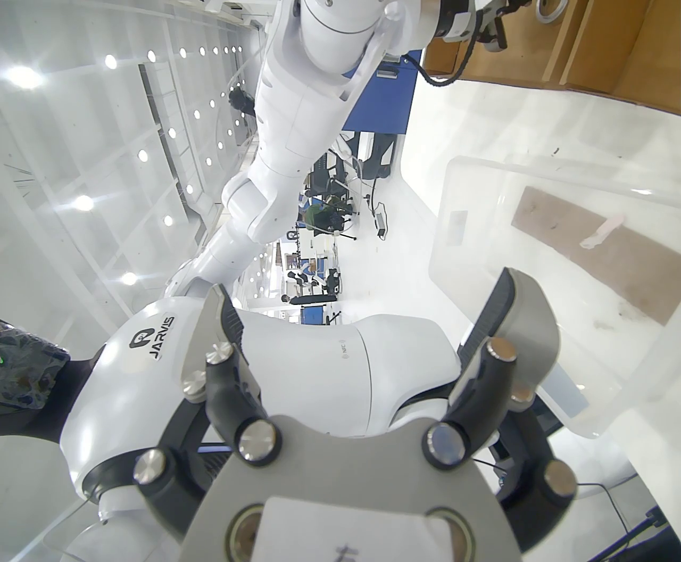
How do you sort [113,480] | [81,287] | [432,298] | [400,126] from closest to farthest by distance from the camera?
[113,480], [400,126], [432,298], [81,287]

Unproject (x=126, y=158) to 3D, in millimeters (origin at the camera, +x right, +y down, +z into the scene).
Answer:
(-3733, -1841, 3947)

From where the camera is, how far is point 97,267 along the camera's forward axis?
135.62 inches

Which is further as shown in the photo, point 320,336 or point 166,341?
point 320,336

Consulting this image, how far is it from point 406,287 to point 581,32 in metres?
2.061

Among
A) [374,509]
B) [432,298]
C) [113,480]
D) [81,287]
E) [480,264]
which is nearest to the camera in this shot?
[374,509]

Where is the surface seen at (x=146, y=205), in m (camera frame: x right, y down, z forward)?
(-3.682, -1.162, 4.366)

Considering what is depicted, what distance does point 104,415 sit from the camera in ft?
0.930

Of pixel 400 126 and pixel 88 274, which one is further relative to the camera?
pixel 88 274

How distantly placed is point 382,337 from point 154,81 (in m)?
6.524

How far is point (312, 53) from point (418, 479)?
0.329m

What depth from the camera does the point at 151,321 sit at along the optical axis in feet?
1.192

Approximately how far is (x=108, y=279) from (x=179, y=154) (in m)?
2.931

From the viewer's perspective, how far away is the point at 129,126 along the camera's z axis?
3.971 meters

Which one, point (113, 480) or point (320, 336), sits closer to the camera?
point (113, 480)

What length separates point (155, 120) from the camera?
4.648 m

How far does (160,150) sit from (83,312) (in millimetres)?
3214

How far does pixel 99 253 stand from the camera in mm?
3539

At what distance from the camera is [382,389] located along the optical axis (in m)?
0.438

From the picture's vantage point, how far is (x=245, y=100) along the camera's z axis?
191.5 cm

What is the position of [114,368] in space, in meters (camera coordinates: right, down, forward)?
(-0.319, 0.132, 0.317)

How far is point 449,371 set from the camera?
1.596 feet

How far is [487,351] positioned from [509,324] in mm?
15
